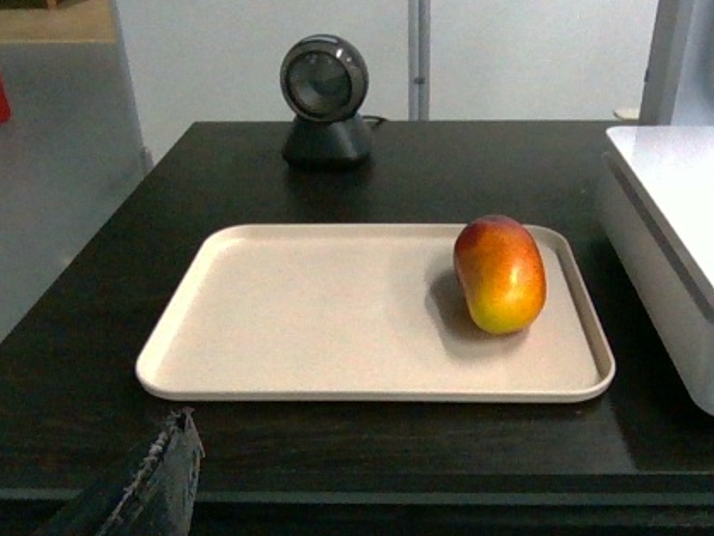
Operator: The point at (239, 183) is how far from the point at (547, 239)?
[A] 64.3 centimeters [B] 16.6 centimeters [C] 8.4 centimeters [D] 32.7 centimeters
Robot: [D] 32.7 centimeters
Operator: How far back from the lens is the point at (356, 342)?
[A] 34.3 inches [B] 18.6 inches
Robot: [B] 18.6 inches
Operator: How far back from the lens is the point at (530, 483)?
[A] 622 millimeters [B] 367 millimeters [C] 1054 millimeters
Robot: [B] 367 millimeters
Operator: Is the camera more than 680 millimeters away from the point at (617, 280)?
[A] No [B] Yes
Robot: [A] No
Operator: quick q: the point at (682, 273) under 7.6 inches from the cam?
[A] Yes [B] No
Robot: [B] No
